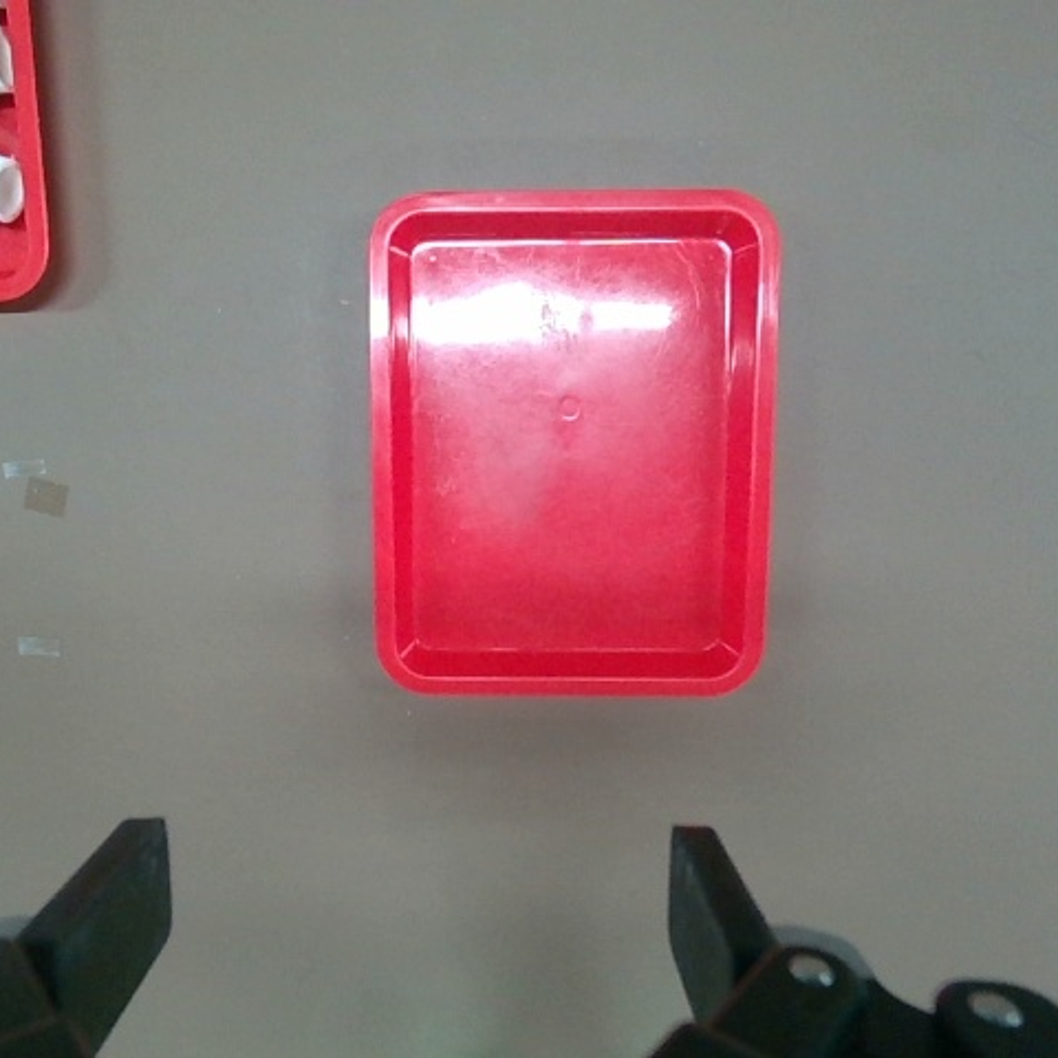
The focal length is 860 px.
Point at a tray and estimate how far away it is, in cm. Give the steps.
Position in the image: (574, 450)
Edges: (574, 192), (574, 693)
Size in pixels = 693 − 192 = 501 px
Real size ≈ 32.7 cm
Distance = focal length × real size / size in pixels = 860 × 32.7 / 501 = 56.1 cm
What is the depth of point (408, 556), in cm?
59.4
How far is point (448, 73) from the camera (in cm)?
55.9
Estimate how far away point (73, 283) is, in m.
0.587
